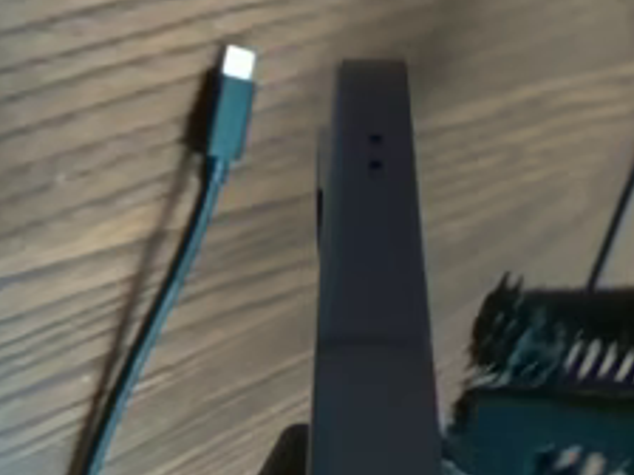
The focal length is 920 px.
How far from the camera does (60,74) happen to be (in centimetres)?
19.4

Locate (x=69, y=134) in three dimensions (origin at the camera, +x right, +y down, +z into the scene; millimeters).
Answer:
(-53, -23, 202)

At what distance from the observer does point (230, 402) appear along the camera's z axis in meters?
0.283

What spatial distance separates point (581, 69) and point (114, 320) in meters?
0.213

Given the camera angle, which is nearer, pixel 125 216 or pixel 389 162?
pixel 389 162

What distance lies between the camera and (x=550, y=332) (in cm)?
22.5

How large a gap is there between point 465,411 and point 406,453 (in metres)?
0.110

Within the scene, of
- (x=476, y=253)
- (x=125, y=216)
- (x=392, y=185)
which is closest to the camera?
(x=392, y=185)

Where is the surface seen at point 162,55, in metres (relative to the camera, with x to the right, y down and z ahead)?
(-0.035, -0.042, 0.210)

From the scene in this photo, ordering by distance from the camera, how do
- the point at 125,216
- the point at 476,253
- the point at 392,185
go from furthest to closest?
the point at 476,253
the point at 125,216
the point at 392,185

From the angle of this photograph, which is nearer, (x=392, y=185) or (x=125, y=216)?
(x=392, y=185)

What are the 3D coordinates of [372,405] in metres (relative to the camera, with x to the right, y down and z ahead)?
(0.005, 0.014, 0.078)

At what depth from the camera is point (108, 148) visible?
211mm

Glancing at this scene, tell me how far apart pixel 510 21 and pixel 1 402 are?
19.6 cm

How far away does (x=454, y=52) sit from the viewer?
0.289m

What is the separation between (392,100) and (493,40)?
0.204 meters

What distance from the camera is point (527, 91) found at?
33.1 cm

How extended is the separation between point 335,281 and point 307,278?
19.5 centimetres

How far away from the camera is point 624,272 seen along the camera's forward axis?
1.562ft

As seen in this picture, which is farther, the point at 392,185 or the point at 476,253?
the point at 476,253

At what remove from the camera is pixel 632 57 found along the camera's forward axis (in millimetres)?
383

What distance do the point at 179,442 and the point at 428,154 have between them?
0.118 metres

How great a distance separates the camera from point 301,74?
24.4cm
